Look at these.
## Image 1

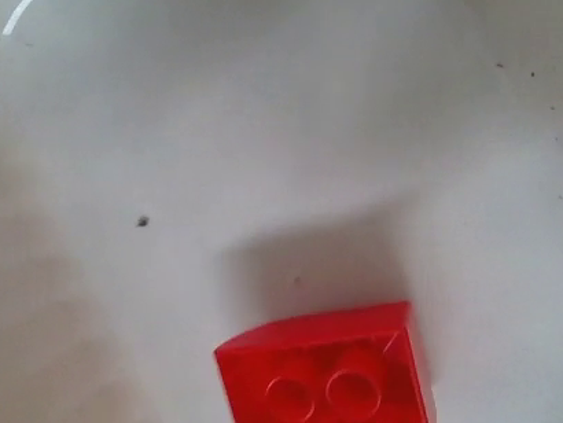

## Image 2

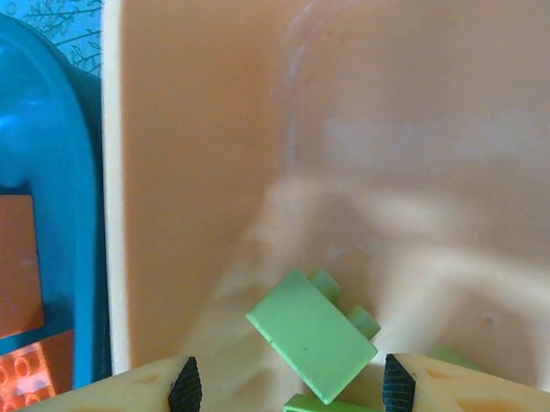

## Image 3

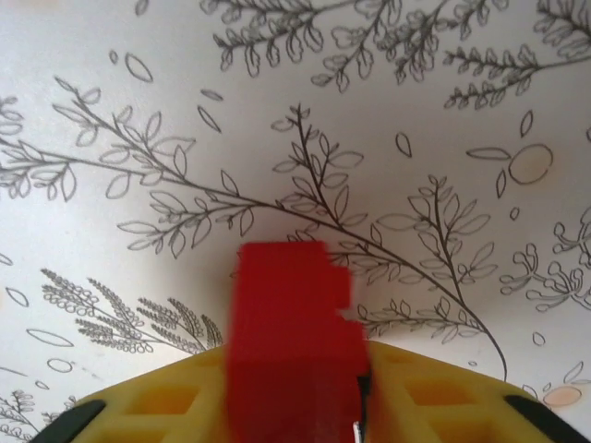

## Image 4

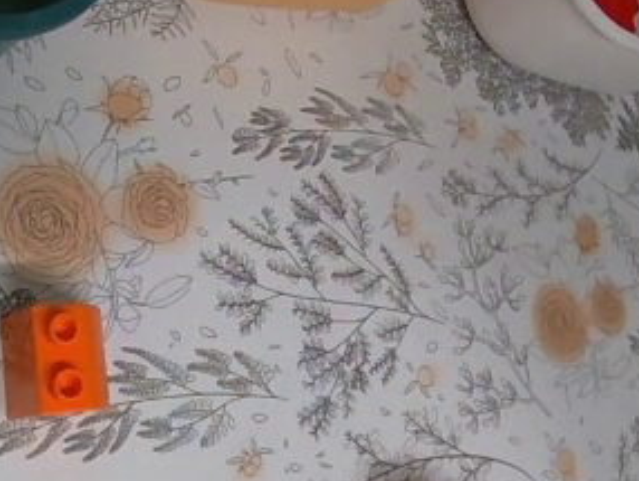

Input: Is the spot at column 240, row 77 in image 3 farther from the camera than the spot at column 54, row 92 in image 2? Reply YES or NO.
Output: NO
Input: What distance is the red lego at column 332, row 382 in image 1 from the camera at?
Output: 12.4cm
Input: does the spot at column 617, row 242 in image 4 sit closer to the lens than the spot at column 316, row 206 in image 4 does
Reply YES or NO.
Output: NO
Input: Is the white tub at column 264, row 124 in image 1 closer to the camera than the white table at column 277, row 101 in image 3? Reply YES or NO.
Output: NO
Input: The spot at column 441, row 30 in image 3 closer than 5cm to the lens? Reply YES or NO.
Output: NO
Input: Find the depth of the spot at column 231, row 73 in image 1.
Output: 14.5cm
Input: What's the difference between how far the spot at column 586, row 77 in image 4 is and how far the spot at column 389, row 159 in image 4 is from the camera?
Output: 7.0cm
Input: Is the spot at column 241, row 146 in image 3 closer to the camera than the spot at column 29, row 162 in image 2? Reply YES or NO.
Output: YES
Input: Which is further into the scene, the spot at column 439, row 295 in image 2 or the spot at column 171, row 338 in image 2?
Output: the spot at column 439, row 295 in image 2
